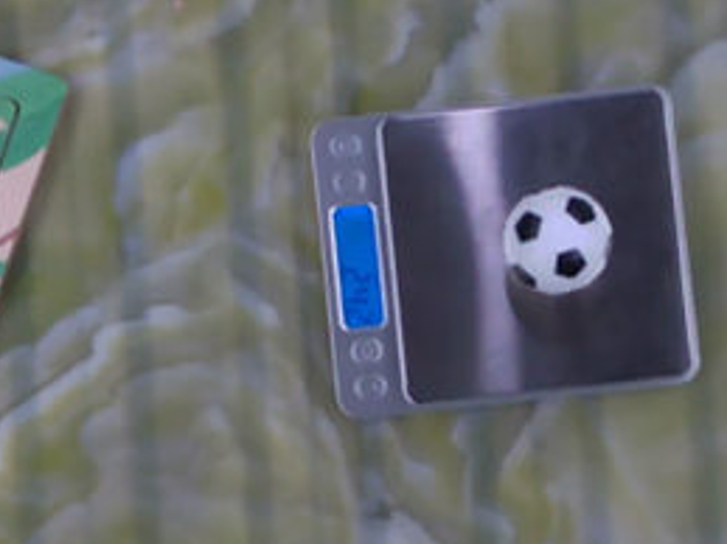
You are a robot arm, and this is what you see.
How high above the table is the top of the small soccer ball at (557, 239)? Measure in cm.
5.1
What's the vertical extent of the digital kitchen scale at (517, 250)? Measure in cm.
5.1
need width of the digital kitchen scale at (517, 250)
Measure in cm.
13.0
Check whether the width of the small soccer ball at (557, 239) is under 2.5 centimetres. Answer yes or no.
No.
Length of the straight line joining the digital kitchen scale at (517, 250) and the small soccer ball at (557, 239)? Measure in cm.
1.4
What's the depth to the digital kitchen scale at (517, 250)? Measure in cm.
41.8
